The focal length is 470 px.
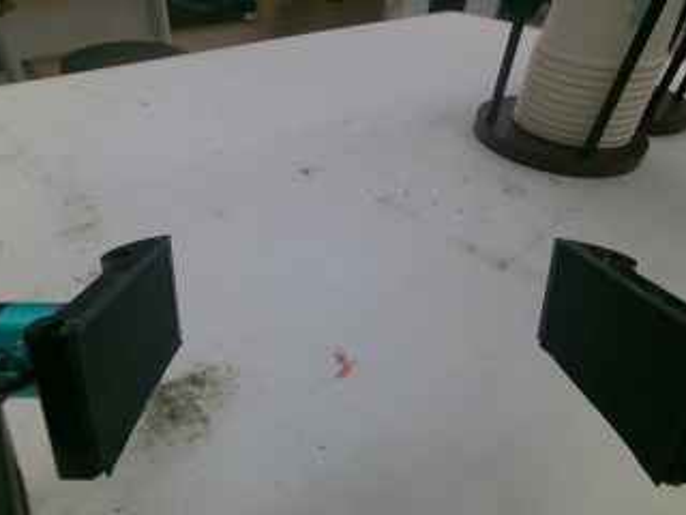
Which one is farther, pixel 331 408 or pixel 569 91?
pixel 569 91

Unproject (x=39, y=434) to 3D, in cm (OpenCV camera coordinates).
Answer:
(-8.8, 5.1, 13.0)

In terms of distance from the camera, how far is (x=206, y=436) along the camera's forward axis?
5.32 inches

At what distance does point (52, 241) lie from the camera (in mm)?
202

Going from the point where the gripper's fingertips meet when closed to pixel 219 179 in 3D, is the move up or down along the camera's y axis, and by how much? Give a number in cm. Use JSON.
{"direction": "up", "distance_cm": 5.1}

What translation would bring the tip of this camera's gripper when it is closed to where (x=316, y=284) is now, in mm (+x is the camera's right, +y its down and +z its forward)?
(-15, 4, 79)

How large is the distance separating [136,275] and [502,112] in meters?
0.309

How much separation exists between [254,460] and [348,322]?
63 mm

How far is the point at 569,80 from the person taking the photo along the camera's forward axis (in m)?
0.271

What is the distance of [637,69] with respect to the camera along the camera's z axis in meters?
0.261

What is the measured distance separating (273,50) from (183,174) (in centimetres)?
27.7

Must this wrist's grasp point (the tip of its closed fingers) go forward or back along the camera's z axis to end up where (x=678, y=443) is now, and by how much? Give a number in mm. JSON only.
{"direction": "back", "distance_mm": 48}

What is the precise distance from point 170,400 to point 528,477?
10.9 cm

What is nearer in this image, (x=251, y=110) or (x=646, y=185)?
(x=646, y=185)

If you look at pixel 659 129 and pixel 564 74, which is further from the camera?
pixel 659 129

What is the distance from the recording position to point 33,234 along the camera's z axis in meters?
0.205

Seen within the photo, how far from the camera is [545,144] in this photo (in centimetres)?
29.2

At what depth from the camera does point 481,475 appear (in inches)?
5.27

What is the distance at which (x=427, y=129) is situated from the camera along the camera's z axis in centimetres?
33.4

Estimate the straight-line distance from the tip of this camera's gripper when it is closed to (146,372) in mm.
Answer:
53

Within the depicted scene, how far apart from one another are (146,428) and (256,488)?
0.126ft

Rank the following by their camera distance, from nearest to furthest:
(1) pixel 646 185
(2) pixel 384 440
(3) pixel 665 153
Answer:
(2) pixel 384 440 < (1) pixel 646 185 < (3) pixel 665 153

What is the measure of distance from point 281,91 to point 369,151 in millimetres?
125

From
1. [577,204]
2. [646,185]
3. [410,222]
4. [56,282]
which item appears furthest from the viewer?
[646,185]

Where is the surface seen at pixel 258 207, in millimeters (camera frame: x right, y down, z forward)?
(-44, -26, 238)

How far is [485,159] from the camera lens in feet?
0.990

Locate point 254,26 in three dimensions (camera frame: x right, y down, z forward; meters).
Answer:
(-0.403, -1.040, 2.072)
